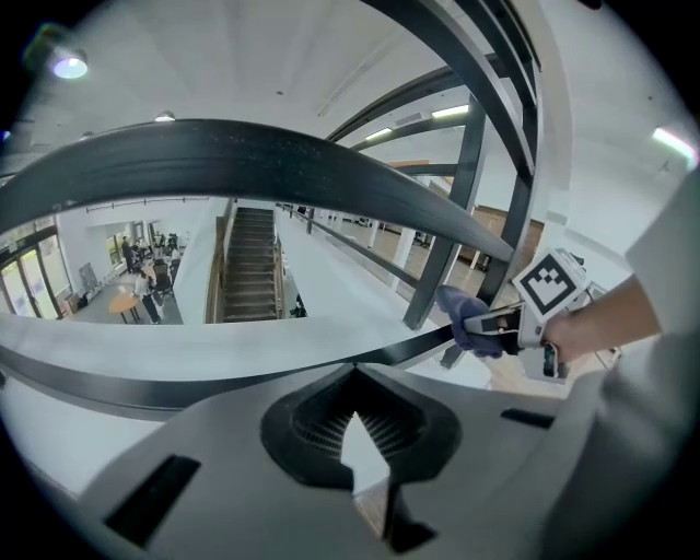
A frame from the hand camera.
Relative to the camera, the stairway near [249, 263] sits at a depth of 3.77 m.
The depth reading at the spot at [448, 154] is 3.56 m.
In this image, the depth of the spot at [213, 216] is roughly 2.62 m.
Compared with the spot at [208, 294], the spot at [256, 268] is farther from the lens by 1.38 m.
